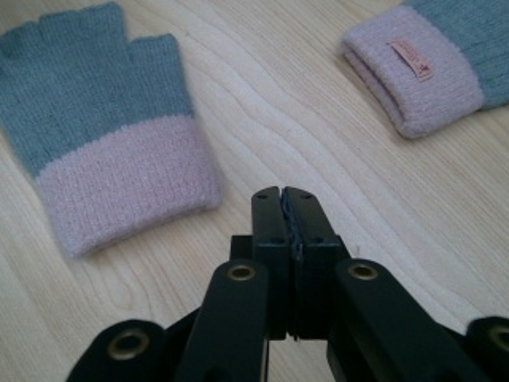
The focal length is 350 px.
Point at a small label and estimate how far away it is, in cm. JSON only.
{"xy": [406, 51], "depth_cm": 19.8}
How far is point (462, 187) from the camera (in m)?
0.193
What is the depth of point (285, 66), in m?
0.213
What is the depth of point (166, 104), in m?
0.188
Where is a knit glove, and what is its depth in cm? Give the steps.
Pixel: (88, 96)
Endpoints: (16, 152), (185, 90)
Apparent size = √((185 - 16)² + (152 - 90)²) = 180 px
True size ≈ 9.3 cm
Distance = focal length × true size / apparent size = 350 × 9.3 / 180 = 18.1 cm
